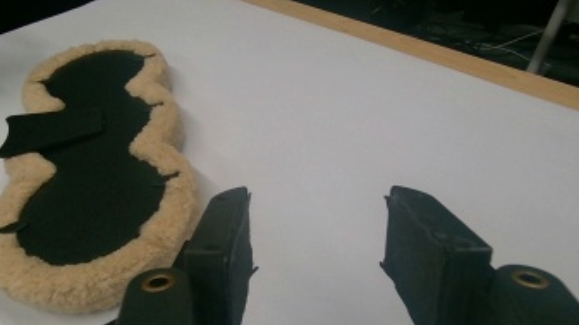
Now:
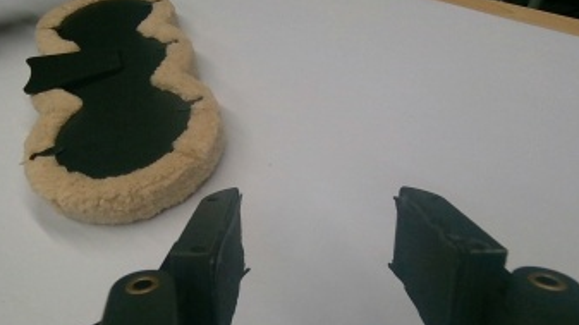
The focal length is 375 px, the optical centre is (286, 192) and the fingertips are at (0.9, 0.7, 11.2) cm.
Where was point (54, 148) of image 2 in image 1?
[16, 224]
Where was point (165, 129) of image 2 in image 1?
[136, 209]
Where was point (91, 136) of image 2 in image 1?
[58, 212]
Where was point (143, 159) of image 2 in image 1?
[107, 244]
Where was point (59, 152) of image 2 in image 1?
[20, 229]
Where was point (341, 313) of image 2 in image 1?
out of view
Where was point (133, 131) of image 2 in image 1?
[101, 209]
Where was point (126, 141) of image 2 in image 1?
[92, 221]
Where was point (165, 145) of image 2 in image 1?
[132, 229]
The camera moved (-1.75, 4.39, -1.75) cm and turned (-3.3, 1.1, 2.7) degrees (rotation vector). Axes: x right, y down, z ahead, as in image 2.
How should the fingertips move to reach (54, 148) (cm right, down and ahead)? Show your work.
In image 1: (16, 224)
Lens distortion: small
Without the rotation = (16, 224) rotated by (3.3, -1.1, -2.7) degrees = (7, 216)
Parallax in y = 216 - 148 = 68 px
Pixels from centre = 216 - 192 = 24 px
Depth = (focal length · move down - pixels from centre · move ahead) / parallax = (375 · 4.39 - 24 · (-1.75)) / 68 = (1646.25 - (-42)) / 68 = 1688.25 / 68 = 24.8 cm
Right of the camera ≈ -15.5 cm
Down from the camera ≈ -2.9 cm
From the fingertips = (right, down, depth) - fingertips = (-15.5, -2.9, 24.8) - (0.9, 0.7, 11.2) = (-16.4, -3.6, 13.6) cm
Is that point where the fingertips would close? no
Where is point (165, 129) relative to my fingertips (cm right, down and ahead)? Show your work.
In image 1: (136, 209)
Lens distortion: small
Without the rotation = (136, 209) rotated by (3.3, -1.1, -2.7) degrees = (128, 195)
Parallax in y = 195 - 129 = 66 px
Pixels from centre = 195 - 192 = 3 px
Depth = (focal length · move down - pixels from centre · move ahead) / parallax = (375 · 4.39 - 3 · (-1.75)) / 66 = (1646.25 - (-5.25)) / 66 = 1651.5 / 66 = 25.0 cm
Right of the camera = (x - centre x) · depth / focal length = (165 - 286) · 25.0 / 375 = -8.1 cm
Down from the camera = (y - centre y) · depth / focal length = (129 - 192) · 25.0 / 375 = -4.2 cm
From the fingertips = (right, down, depth) - fingertips = (-8.1, -4.2, 25.0) - (0.9, 0.7, 11.2) = (-9.0, -4.9, 13.8) cm
Is that point where the fingertips would close? no
